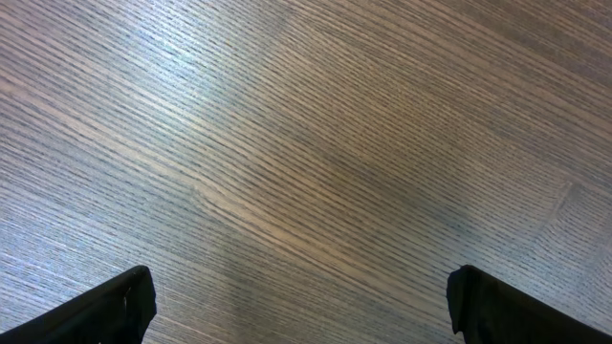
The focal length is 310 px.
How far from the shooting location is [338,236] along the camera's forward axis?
0.500 feet

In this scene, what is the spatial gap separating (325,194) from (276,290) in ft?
0.174

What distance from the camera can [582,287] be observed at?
16.3 cm

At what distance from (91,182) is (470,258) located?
189 mm

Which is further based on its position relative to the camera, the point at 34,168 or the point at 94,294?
the point at 34,168

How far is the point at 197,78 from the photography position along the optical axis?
142 mm

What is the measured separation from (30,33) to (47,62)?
0.014 metres

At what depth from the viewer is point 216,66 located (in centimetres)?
14.2

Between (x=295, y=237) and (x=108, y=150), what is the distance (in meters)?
0.096

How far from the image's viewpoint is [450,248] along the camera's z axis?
0.156 metres

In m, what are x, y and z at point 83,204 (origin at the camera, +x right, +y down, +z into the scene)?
(-0.104, 0.015, 0.144)

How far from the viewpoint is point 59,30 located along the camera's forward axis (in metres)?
0.136

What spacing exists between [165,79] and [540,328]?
15.5 centimetres

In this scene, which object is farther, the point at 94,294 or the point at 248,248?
the point at 248,248

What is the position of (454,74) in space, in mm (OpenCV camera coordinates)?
(71, -48, 149)

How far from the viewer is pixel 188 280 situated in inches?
5.90

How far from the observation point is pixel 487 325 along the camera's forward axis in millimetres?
80

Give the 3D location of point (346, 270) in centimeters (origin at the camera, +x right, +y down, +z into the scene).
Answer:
(2.0, 4.9, 15.4)

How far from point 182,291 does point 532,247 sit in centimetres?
17.9

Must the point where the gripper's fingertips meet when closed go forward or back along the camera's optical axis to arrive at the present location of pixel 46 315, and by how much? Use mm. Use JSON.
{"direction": "back", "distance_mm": 32}

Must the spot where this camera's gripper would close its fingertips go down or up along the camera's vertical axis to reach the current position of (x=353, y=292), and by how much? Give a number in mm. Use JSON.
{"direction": "down", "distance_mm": 27}

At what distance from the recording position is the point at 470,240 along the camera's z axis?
0.157 metres

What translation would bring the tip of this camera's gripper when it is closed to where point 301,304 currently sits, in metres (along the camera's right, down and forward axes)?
(-0.002, 0.032, 0.059)

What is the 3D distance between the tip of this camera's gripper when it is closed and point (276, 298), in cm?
6.6

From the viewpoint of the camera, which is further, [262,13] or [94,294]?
[262,13]
